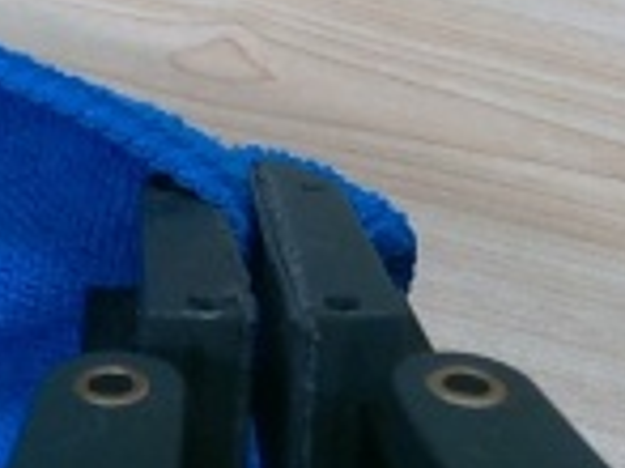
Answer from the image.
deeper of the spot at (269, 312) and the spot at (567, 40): the spot at (567, 40)
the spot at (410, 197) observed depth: 7 inches
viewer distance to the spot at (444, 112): 7 inches
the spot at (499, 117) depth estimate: 7 inches
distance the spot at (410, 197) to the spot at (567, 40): 2 inches
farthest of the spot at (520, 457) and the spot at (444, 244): the spot at (444, 244)
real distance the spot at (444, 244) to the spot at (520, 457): 4 inches
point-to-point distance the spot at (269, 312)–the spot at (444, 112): 4 inches
